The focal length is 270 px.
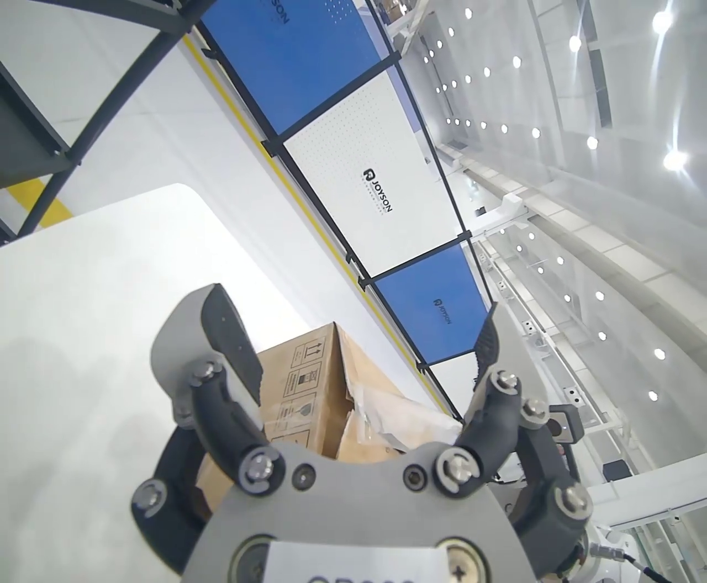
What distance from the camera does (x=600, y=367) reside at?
207.49 inches

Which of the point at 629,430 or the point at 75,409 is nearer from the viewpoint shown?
the point at 75,409

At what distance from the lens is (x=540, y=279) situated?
6.419 meters

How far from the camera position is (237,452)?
6.5 centimetres

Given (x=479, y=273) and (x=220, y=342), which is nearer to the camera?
(x=220, y=342)

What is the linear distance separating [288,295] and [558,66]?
6.346 metres

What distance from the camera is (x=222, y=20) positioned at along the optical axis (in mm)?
1672

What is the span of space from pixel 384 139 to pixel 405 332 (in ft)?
6.623

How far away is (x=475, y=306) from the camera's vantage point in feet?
9.357

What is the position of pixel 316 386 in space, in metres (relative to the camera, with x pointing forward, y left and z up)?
(0.270, 0.045, -0.097)

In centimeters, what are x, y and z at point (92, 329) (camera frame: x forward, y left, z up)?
(24.3, 26.3, -3.7)

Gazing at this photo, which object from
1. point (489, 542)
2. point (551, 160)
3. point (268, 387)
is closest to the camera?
point (489, 542)

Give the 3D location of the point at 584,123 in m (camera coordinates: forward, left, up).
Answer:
(4.483, -4.086, 3.086)

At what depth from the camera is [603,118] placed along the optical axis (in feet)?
13.419

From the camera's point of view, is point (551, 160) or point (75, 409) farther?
point (551, 160)

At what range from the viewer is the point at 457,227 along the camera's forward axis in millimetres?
2387

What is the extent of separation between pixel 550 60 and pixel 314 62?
17.471ft

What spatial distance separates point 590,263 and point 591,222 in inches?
35.00

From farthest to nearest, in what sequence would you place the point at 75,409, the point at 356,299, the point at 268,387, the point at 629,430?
the point at 629,430
the point at 356,299
the point at 268,387
the point at 75,409

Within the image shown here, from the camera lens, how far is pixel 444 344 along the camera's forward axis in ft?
10.478

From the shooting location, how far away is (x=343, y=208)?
235.4cm

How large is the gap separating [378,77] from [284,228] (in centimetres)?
126.0

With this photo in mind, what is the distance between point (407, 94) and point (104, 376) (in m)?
2.289
